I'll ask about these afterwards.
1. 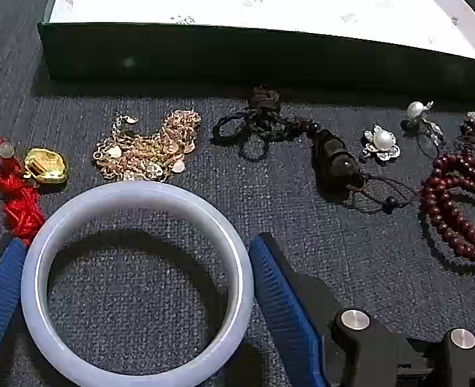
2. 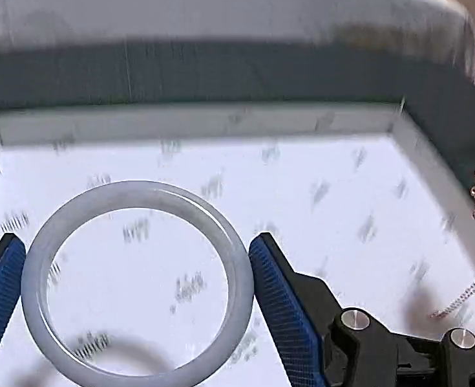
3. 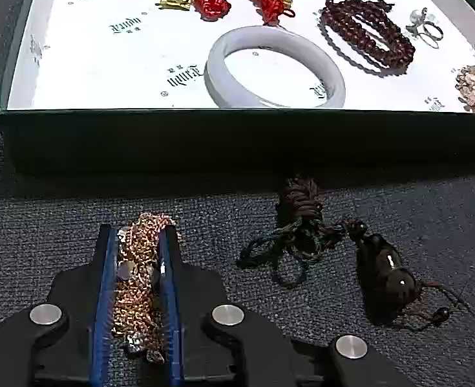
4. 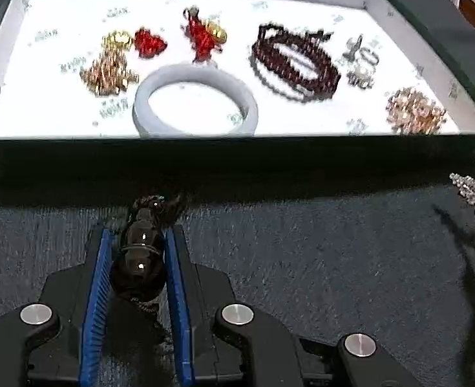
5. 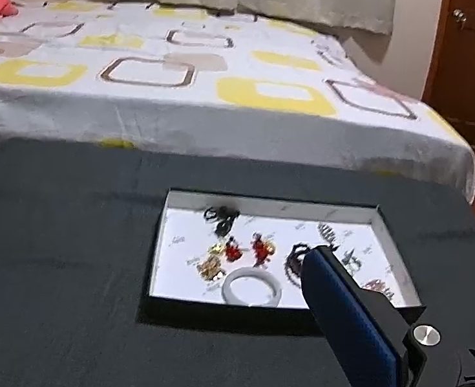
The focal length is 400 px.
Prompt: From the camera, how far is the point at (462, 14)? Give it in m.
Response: The point at (462, 14) sits about 2.039m away.

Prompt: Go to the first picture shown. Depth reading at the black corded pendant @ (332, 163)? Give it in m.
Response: About 0.170m.

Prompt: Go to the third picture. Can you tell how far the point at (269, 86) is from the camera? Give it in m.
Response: Maybe 0.187m.

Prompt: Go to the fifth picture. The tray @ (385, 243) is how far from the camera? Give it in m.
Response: 0.564m, roughly.

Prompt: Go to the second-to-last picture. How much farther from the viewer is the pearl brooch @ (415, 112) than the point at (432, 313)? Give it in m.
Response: Around 0.083m, I think.

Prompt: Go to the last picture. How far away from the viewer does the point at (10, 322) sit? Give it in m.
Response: Somewhere near 0.350m.

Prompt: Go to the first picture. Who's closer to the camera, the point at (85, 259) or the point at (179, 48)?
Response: That's the point at (85, 259).

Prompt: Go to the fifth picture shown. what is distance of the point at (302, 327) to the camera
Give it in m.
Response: The depth is 0.424m.

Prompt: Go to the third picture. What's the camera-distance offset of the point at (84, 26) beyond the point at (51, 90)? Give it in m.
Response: Something like 0.028m.

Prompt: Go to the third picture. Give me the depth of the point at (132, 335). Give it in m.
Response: Close to 0.111m.

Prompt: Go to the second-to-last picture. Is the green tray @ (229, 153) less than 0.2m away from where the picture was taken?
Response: yes

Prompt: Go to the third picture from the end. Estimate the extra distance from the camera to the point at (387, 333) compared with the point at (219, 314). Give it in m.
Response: 0.053m, approximately.

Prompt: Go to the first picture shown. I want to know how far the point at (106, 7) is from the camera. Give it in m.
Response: Its depth is about 0.218m.

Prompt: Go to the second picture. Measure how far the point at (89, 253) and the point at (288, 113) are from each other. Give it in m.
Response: Best guess: 0.176m.

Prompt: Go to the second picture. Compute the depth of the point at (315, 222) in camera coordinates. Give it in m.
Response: Maybe 0.256m.

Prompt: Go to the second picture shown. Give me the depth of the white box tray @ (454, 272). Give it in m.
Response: Estimated at 0.245m.

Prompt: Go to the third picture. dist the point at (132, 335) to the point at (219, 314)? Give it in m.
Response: Best guess: 0.042m.

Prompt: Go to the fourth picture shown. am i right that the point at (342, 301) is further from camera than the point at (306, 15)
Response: no

